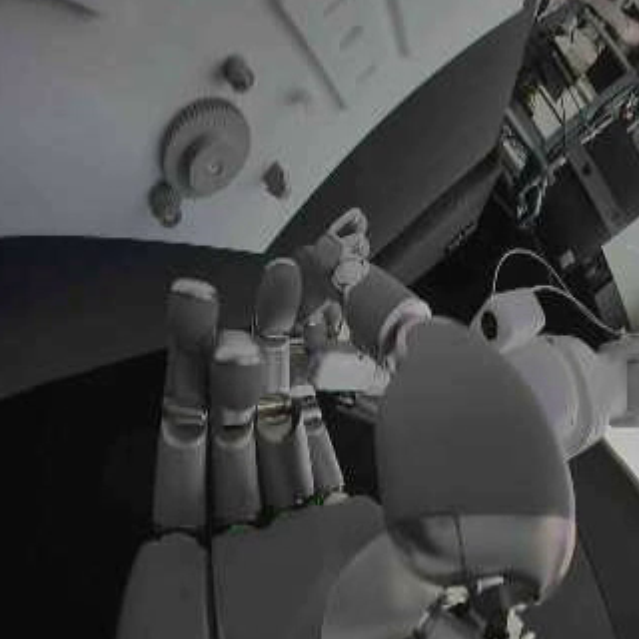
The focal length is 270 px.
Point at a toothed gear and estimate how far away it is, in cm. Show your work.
Position in the image: (206, 144)
Endpoints: (205, 98), (205, 194)
Span in the image = 194 - 98 = 96 px
Physical span ≈ 5.0 cm
Depth = focal length × physical span / span in the image = 270 × 5.0 / 96 = 14.1 cm
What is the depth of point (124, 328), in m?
0.236
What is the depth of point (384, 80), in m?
0.193
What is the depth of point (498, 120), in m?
0.419
